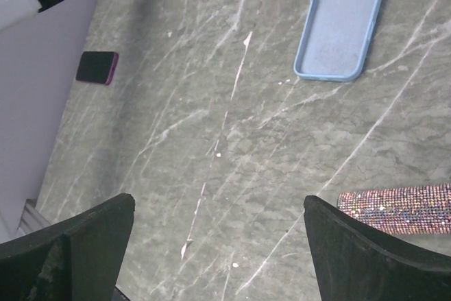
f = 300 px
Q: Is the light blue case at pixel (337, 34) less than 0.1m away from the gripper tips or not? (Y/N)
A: N.
